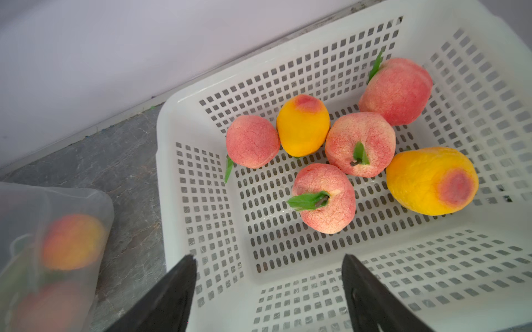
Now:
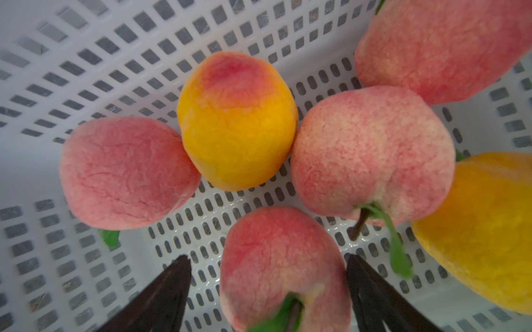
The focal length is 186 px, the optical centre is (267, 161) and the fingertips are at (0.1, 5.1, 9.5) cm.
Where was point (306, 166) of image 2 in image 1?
[334, 137]
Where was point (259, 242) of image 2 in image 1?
[313, 169]
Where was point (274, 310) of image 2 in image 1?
[317, 193]
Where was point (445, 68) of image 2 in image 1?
[391, 106]
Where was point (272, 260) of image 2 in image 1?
[318, 175]
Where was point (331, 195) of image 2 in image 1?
[343, 147]
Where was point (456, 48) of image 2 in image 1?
[393, 99]
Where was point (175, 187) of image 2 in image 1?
[272, 146]
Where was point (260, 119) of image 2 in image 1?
[317, 117]
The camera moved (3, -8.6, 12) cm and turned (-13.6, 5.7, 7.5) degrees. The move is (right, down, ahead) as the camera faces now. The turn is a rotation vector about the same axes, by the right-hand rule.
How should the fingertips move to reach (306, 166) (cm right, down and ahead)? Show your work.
Same point in image 1: (334, 137)
Lens distortion: small
With the camera's turn undone = (334, 137) rotated by (13.6, -5.7, -7.5) degrees = (311, 83)
Shift in y = 83 − 166 = -83 px
Pixels from centre = 83 − 161 = -78 px
Depth = (focal length × move down − pixels from centre × move ahead) ÷ shift = (186 × (-8.6) − (-78) × 12) ÷ (-83) = (-1599.6 − (-936)) ÷ (-83) = -663.6 ÷ (-83) = 8.0 cm
Right of the camera = (x − centre x) × depth ÷ focal length = (306 − 267) × 8.0 ÷ 186 = 1.7 cm
Down from the camera = (y − centre y) × depth ÷ focal length = (166 − 161) × 8.0 ÷ 186 = 0.2 cm
From the fingertips = (right, down, depth) − fingertips = (1.7, 0.2, 8.0) − (0.1, 5.1, 9.5) = (1.6, -4.9, -1.5) cm
Between the fingers? no
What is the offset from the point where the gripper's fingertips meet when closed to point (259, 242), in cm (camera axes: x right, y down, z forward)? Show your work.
Same point in image 1: (313, 169)
Lens distortion: small
With the camera's turn undone = (313, 169) rotated by (13.6, -5.7, -7.5) degrees = (292, 120)
Shift in y = 120 − 242 = -122 px
Pixels from centre = 120 − 161 = -41 px
Depth = (focal length × move down − pixels from centre × move ahead) ÷ shift = (186 × (-8.6) − (-41) × 12) ÷ (-122) = (-1599.6 − (-492)) ÷ (-122) = -1107.6 ÷ (-122) = 9.1 cm
Right of the camera ≈ -0.4 cm
Down from the camera ≈ 3.7 cm
From the fingertips = (right, down, depth) − fingertips = (-0.4, 3.7, 9.1) − (0.1, 5.1, 9.5) = (-0.5, -1.4, -0.4) cm
Between the fingers? maybe
